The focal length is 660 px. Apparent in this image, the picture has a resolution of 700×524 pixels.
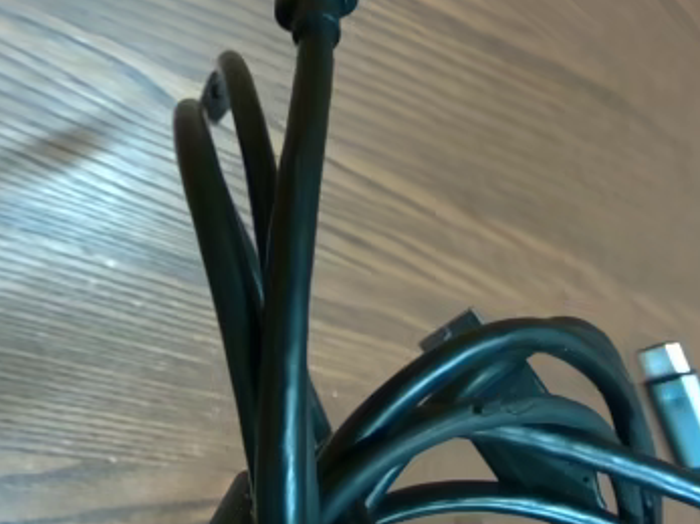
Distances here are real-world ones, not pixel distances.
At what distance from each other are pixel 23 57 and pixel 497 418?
0.720 feet

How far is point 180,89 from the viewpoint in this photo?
10.75 inches

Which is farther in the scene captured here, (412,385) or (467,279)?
(467,279)

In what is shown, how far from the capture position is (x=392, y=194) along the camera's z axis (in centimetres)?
34.2

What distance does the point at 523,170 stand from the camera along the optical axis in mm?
402

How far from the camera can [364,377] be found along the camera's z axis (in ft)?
1.099

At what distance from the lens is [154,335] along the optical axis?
26.9 cm

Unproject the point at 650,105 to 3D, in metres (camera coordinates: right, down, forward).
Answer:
(0.213, -0.111, 0.481)

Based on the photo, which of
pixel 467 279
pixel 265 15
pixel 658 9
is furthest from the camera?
pixel 658 9

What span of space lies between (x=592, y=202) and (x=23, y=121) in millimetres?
349

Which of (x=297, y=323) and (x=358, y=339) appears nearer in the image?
(x=297, y=323)

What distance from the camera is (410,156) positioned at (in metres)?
0.349

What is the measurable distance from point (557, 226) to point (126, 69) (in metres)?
0.280

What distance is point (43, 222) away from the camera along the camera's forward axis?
242 mm

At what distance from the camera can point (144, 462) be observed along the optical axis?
26.8cm

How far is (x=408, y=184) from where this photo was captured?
1.143 ft

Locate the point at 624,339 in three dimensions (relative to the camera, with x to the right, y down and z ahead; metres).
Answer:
(0.193, 0.055, 0.473)

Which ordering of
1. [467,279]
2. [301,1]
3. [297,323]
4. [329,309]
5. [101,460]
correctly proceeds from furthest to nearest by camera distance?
[467,279] → [329,309] → [101,460] → [301,1] → [297,323]

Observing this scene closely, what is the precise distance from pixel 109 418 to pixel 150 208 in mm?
87

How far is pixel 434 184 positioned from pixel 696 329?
0.300 meters

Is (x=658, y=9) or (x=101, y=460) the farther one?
(x=658, y=9)

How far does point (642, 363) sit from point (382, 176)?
274 millimetres

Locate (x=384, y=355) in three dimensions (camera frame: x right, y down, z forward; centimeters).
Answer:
(1.7, 4.9, 34.3)
